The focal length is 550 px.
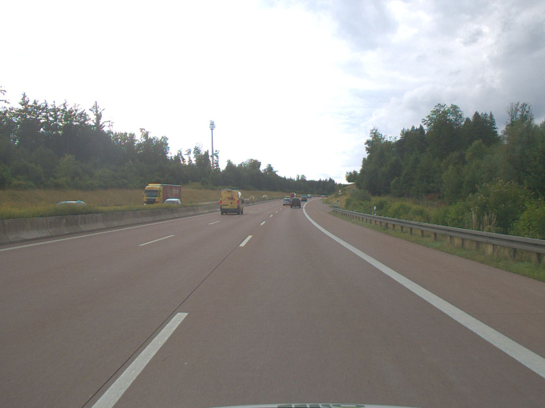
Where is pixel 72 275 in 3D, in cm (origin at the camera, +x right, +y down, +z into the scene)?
(-406, 139, 1134)

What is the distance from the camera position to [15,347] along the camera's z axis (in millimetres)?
5816

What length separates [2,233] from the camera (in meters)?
19.4

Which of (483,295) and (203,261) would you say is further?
(203,261)

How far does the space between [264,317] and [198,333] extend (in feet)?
3.81

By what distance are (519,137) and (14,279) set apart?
70650 millimetres

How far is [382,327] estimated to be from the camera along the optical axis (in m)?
6.81

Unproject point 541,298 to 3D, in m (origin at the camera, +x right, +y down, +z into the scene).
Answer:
(4.43, 1.48, 8.91)

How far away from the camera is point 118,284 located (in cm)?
1025

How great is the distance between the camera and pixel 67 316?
7.38 m

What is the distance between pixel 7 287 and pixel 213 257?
6.06m

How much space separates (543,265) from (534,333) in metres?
6.58

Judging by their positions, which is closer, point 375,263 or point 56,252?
point 375,263

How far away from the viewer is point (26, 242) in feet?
66.0

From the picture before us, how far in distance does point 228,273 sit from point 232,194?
45.4m

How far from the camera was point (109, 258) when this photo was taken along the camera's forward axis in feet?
48.9

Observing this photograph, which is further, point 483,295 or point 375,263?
point 375,263

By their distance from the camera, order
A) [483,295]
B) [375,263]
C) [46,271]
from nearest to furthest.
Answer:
[483,295] < [46,271] < [375,263]

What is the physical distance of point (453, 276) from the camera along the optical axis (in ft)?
37.7

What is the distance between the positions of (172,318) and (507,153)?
71294 mm

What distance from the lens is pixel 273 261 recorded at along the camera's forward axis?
14.1 m

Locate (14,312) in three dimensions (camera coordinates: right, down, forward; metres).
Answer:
(-3.54, 1.43, 7.70)

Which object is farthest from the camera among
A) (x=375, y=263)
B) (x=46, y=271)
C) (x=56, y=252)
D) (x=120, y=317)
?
(x=56, y=252)
